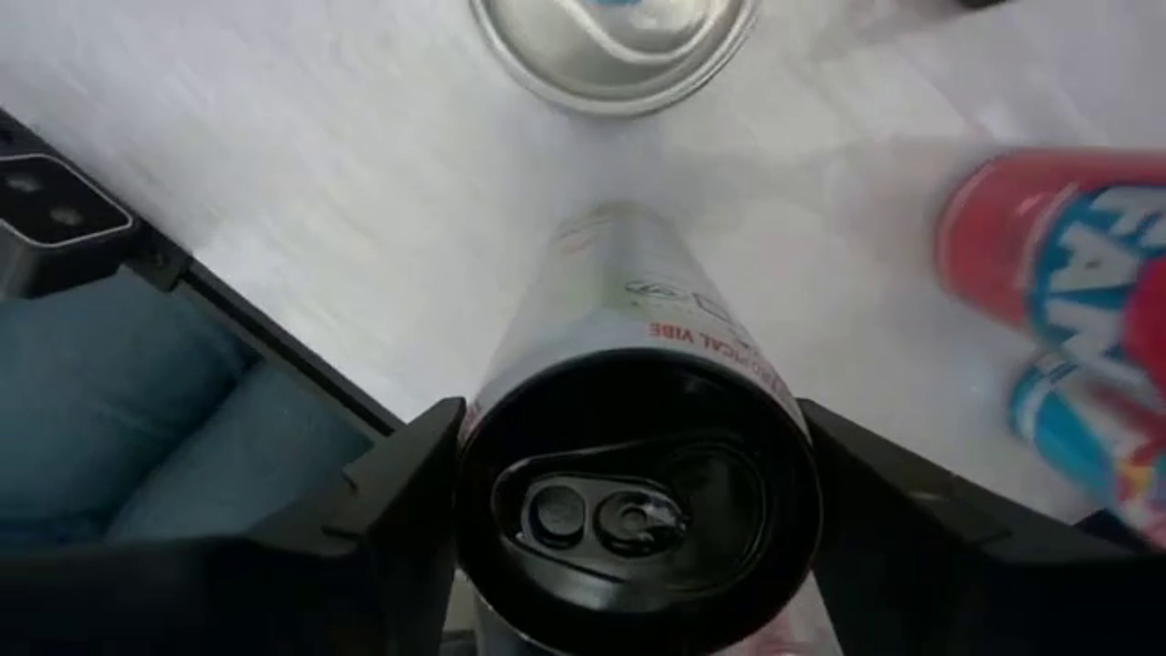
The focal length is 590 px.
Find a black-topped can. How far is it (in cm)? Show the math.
Pixel: (642, 494)
Opposite edges: (465, 429), (806, 429)
Size in pixels = 806 - 465 = 341 px
Actual size ≈ 4.8 cm
Depth = focal length * actual size / size in pixels = 590 * 4.8 / 341 = 8.3 cm
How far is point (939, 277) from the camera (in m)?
0.240
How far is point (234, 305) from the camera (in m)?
0.267
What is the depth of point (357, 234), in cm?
25.4
